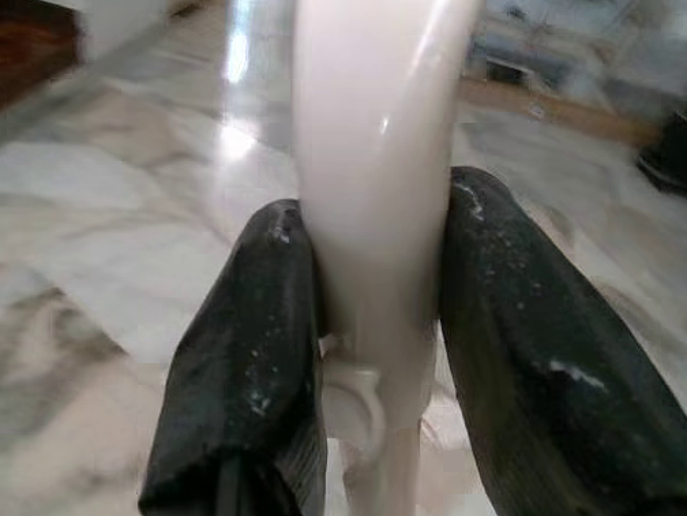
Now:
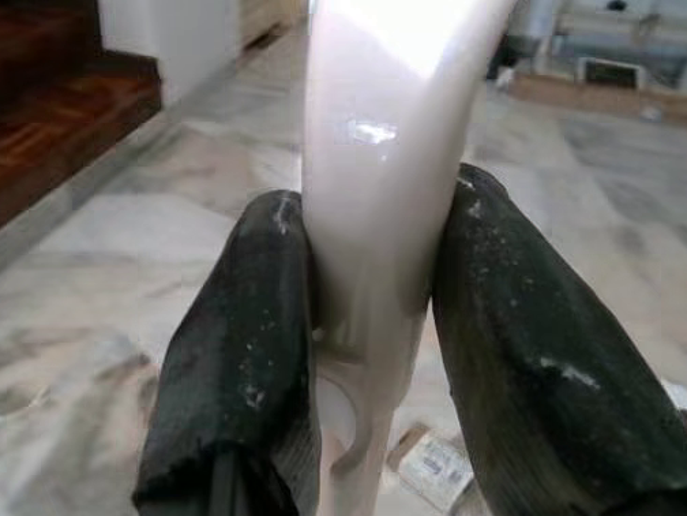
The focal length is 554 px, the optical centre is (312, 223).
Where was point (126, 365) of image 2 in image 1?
[40, 297]
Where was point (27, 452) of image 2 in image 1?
out of view
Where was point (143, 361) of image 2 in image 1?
[58, 294]
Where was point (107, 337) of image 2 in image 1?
[21, 272]
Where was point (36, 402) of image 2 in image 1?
out of view
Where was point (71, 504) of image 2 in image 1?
out of view
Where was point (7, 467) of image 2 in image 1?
out of view
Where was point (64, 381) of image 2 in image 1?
out of view
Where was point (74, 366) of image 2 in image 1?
out of view
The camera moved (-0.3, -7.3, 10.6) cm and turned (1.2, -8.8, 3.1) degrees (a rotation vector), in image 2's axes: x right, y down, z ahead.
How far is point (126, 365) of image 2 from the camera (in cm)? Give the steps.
Match in image 1: (40, 297)
Lens distortion: small
Without the rotation = (40, 297) rotated by (-1.2, 8.8, -3.1) degrees = (143, 316)
Disparity in y = 316 - 365 = -49 px
Pixels from centre = 316 - 223 = 93 px
Depth = (focal length · move down - pixels from centre · move ahead) / disparity = (554 · (-7.3) - 93 · 10.6) / (-49) = (-4044.2 - 985.8) / (-49) = -5030 / (-49) = 102.7 cm
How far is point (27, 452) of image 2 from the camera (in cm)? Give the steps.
Match in image 1: out of view, so can't triangulate
Depth ≈ 87.6 cm
